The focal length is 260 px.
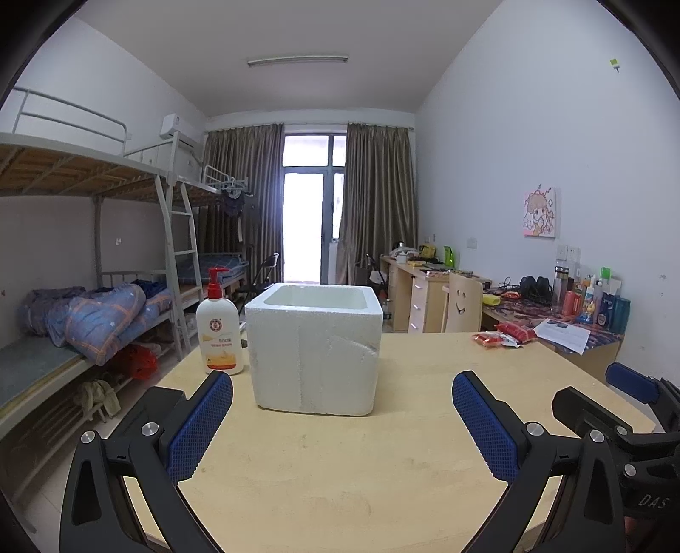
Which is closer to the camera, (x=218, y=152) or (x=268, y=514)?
(x=268, y=514)

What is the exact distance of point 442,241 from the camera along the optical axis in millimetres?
2687

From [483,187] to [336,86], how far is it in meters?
2.377

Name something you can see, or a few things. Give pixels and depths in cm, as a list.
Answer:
- red pump (214,290): 39.5 cm
- light wooden table (383,460): 25.9 cm
- white foam box (315,349): 31.8 cm
- cluttered desk (524,308): 95.2 cm

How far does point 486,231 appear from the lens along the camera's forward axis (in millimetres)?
1791

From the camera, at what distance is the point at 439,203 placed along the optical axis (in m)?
2.734

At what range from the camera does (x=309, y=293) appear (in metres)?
0.457

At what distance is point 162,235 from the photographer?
2.665m

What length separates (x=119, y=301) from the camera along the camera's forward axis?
39.93 inches

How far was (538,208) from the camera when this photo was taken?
1.153m

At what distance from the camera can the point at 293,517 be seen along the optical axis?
0.176 meters

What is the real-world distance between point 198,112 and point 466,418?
449.4 centimetres

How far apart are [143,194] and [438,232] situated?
10.363 ft

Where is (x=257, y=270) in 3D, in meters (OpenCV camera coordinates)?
(-1.196, -0.364, 3.589)

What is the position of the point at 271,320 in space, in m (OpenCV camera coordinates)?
(-0.085, 0.029, 0.310)

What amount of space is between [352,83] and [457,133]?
1587 millimetres

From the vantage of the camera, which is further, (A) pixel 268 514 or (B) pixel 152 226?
(B) pixel 152 226

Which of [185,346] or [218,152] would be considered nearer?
[185,346]
